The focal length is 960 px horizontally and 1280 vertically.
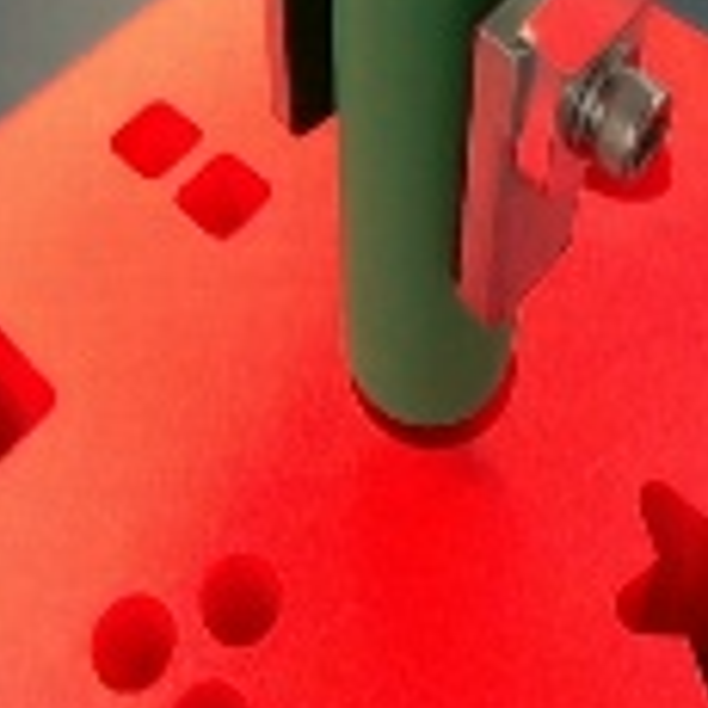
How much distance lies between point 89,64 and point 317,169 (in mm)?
70

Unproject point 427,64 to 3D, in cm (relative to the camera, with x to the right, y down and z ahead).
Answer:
(1.0, -2.8, 12.3)

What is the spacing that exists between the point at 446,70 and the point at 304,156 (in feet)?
0.380

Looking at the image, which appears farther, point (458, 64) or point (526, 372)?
point (526, 372)

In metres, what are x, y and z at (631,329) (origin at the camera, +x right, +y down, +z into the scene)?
(0.060, -0.004, 0.207)

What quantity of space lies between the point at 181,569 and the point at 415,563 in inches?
1.72

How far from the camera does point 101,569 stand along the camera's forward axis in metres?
0.181

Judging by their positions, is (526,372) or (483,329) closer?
(483,329)

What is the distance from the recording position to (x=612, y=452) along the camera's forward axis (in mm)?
191

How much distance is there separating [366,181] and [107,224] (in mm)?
104

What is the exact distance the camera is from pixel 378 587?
177mm

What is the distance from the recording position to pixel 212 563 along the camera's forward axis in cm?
18.1

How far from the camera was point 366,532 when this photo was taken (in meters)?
0.183

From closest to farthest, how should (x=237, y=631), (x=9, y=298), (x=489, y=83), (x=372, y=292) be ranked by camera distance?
1. (x=489, y=83)
2. (x=372, y=292)
3. (x=237, y=631)
4. (x=9, y=298)

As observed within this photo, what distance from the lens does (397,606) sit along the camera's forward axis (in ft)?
0.575

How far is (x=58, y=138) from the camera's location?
0.796 ft

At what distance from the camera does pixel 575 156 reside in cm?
11.8

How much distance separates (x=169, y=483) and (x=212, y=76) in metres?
0.097

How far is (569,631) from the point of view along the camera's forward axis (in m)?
0.172

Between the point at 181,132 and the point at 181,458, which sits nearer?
the point at 181,458

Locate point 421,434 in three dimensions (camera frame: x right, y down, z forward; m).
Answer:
(0.014, 0.012, 0.194)

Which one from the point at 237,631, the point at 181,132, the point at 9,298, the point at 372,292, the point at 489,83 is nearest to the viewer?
the point at 489,83

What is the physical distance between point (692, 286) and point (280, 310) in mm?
92
